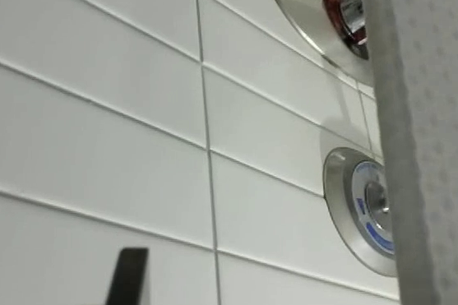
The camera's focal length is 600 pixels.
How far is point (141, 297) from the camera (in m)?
0.13
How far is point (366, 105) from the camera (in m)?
0.61
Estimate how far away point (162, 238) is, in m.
0.36
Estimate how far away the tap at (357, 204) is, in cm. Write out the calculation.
True span ≈ 11.3 cm
Endpoints: (348, 147), (368, 269)
Span in the image = √((368 - 348)² + (269 - 147)²) = 124 px
Depth = focal length × true span / span in the image = 600 × 11.3 / 124 = 54.7 cm
